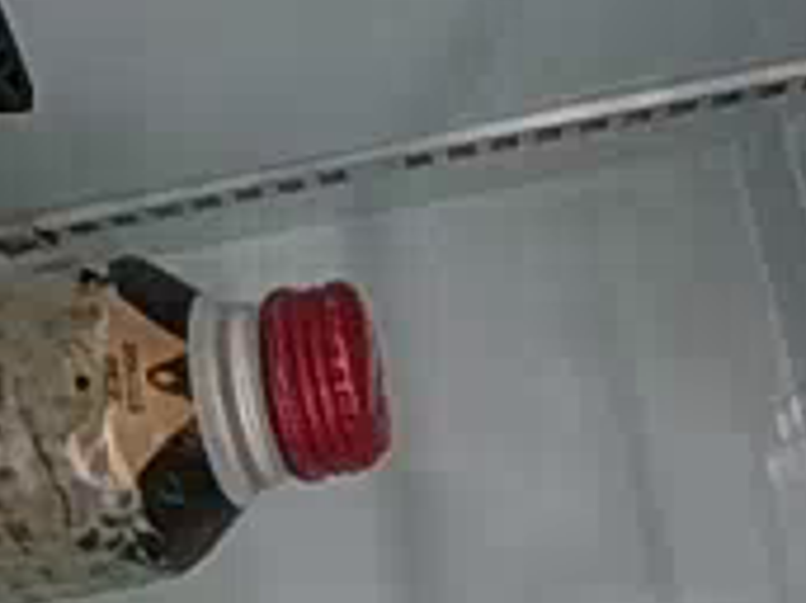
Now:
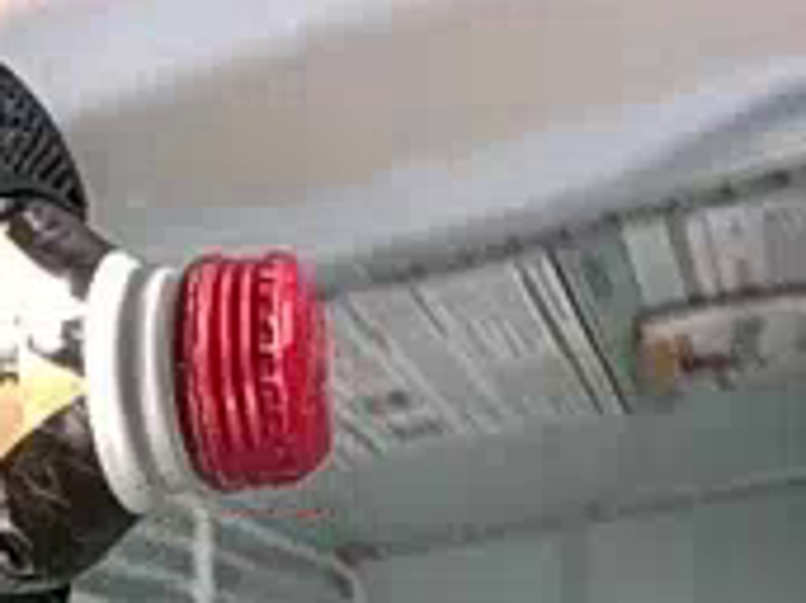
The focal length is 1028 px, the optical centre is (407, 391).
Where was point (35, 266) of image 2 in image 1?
moved
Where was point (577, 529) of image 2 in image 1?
[379, 206]
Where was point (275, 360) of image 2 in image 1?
moved
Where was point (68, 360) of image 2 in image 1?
moved
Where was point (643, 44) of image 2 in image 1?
out of view
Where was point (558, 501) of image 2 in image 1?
[357, 135]
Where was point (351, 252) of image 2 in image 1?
out of view
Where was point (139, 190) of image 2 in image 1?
out of view
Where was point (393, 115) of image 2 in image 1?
out of view
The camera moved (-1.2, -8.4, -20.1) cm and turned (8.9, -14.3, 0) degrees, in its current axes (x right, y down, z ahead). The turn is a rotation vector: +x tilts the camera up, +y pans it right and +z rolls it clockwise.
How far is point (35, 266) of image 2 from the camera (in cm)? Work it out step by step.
In image 1: it moved, so can't triangulate
Depth by eye ≈ 13.5 cm
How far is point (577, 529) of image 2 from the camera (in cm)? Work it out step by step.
In image 1: (379, 206)
Lens distortion: small
Corrected for the turn = (379, 206) rotated by (-8.9, 14.3, 0) degrees = (638, 366)
Parallax in y = 366 - 529 = -163 px
Pixels from centre = 366 - 391 = -25 px
Depth = (focal length * move down - pixels from centre * move ahead) / parallax = (1028 * (-8.4) - (-25) * (-20.1)) / (-163) = (-8635.2 - 502.5) / (-163) = -9137.7 / (-163) = 56.1 cm
